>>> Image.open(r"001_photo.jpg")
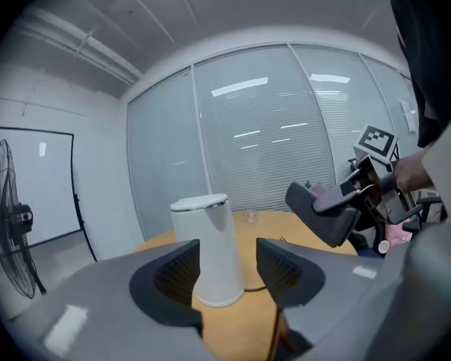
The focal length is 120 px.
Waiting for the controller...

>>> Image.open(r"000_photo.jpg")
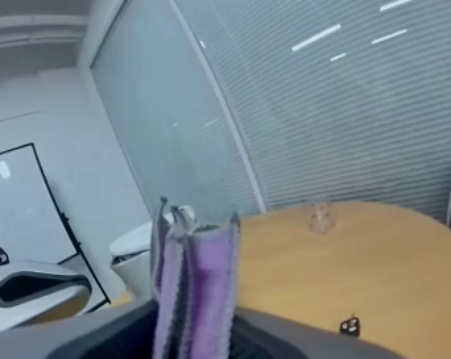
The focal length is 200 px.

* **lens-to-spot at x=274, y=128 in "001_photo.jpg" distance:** 0.90 metres
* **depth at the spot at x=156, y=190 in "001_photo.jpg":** 1.19 metres
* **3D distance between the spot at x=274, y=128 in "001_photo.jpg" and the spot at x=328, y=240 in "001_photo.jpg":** 0.96 metres
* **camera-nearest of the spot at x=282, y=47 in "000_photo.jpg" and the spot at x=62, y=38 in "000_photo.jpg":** the spot at x=282, y=47 in "000_photo.jpg"
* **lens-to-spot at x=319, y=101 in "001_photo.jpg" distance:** 0.77 metres
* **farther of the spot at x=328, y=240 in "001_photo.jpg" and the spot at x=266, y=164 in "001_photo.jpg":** the spot at x=266, y=164 in "001_photo.jpg"
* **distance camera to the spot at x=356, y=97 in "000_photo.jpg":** 0.69 metres
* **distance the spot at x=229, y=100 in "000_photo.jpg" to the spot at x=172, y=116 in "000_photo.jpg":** 0.41 metres
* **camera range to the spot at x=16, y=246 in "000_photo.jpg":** 0.82 metres
